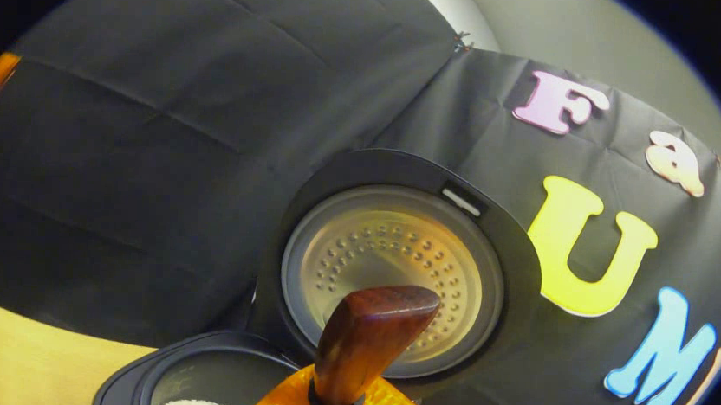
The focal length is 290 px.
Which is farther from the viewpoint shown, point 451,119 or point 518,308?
point 451,119

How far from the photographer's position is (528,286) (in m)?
0.167

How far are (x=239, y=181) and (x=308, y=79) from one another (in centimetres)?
45.5

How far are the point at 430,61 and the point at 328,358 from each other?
1179 millimetres

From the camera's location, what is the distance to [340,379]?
77mm

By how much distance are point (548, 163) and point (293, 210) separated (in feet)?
2.263

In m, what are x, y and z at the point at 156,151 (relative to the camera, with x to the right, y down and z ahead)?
(-0.587, -0.202, 0.648)

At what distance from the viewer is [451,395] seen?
0.458 m

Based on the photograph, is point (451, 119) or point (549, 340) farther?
point (451, 119)

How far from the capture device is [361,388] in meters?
0.081

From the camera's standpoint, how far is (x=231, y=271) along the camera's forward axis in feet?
2.919

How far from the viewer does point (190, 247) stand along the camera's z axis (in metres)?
0.768

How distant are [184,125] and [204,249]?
1.542 feet

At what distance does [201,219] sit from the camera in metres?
0.794

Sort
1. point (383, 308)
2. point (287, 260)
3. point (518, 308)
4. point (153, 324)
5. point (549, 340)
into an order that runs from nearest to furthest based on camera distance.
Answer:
point (383, 308), point (518, 308), point (287, 260), point (549, 340), point (153, 324)

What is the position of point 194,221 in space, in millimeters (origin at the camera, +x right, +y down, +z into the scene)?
(-527, 51, 775)

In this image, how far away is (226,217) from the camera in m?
0.861

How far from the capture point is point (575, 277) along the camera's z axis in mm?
449

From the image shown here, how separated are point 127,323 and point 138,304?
3.72 inches

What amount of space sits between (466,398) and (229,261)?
2.881ft

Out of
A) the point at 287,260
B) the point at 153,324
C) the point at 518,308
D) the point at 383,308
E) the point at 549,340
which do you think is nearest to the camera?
the point at 383,308

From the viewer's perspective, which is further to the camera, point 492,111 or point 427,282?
point 492,111

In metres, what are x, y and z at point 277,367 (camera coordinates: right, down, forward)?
(-0.071, 0.161, 0.194)
